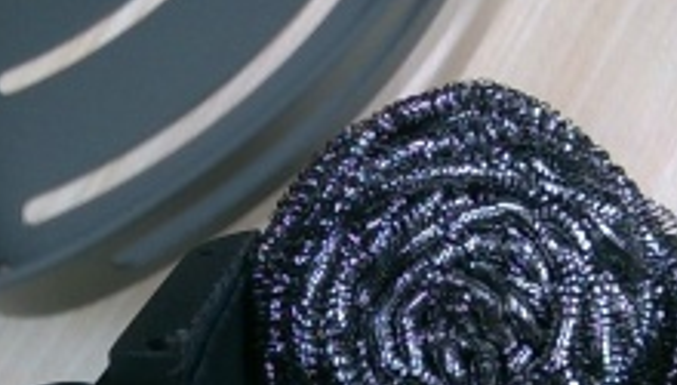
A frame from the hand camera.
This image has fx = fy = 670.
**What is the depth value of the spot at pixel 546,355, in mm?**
The range from the camera to the spot at pixel 546,355 is 78 mm.

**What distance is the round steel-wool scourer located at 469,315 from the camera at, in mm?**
The z-distance from the camera to the round steel-wool scourer located at 469,315 is 79 mm.

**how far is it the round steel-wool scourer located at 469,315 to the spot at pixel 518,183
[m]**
The distance from the round steel-wool scourer located at 469,315 to the spot at pixel 518,183 is 0.018 m.

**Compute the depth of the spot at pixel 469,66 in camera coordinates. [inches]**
The distance between the lens and the spot at pixel 469,66 is 7.6 in.

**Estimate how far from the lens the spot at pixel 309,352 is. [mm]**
Along the camera's viewing axis, the spot at pixel 309,352 is 83 mm out.

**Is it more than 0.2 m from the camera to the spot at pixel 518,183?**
no

